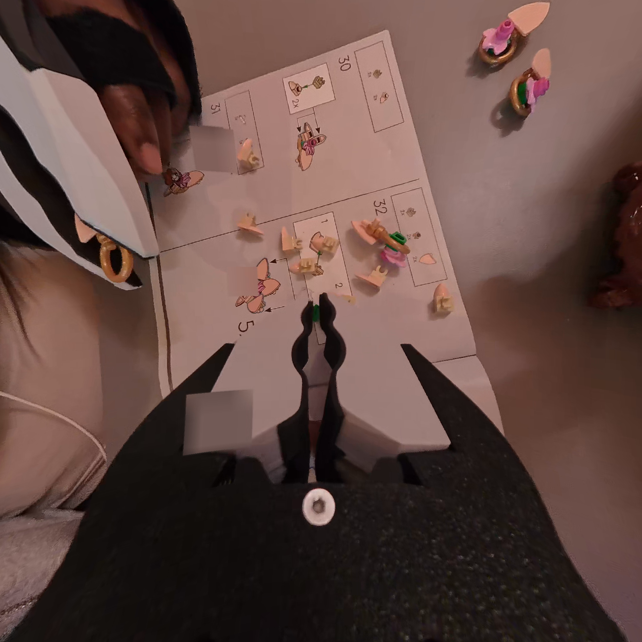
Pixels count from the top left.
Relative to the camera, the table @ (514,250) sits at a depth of 14.2 centimetres.
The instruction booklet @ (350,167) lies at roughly 15.9 centimetres from the camera.
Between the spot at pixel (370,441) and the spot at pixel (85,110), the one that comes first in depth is the spot at pixel (370,441).
